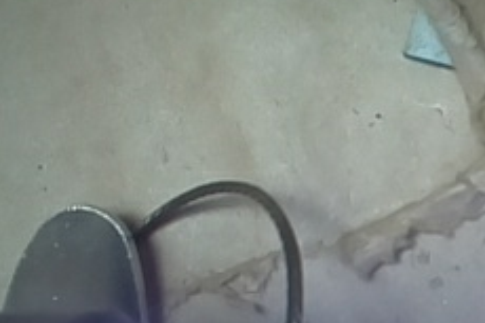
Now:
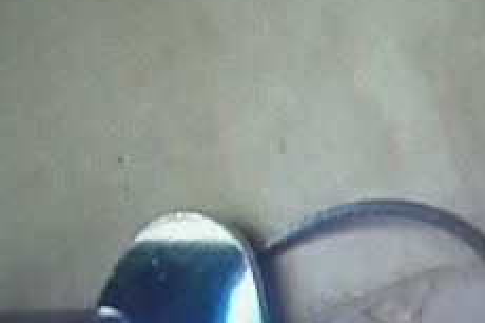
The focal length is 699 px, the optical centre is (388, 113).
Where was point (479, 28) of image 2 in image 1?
[317, 66]
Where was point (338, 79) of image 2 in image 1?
[209, 104]
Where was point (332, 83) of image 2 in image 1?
[204, 108]
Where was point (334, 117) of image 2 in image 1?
[205, 134]
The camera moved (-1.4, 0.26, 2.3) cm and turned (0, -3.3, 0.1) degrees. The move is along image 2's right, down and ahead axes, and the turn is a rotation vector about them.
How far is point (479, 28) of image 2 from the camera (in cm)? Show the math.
Same point in image 1: (317, 66)
Lens distortion: small
With the camera's turn undone = (317, 66) rotated by (0, 3.3, -0.1) degrees = (357, 66)
Parallax in x = 357 - 479 = -122 px
Pixels from centre = 357 - 388 = -31 px
Depth = (focal length * move right - pixels from centre * move ahead) / parallax = (699 * (-1.4) - (-31) * 2.3) / (-122) = (-978.6 - (-71.3)) / (-122) = -907.3 / (-122) = 7.4 cm
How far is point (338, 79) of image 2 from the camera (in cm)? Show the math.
Same point in image 1: (209, 104)
Lens distortion: small
With the camera's turn undone = (209, 104) rotated by (0, 3.3, -0.1) degrees = (251, 104)
Parallax in x = 251 - 338 = -87 px
Pixels from centre = 251 - 388 = -137 px
Depth = (focal length * move right - pixels from centre * move ahead) / parallax = (699 * (-1.4) - (-137) * 2.3) / (-87) = (-978.6 - (-315.1)) / (-87) = -663.5 / (-87) = 7.6 cm
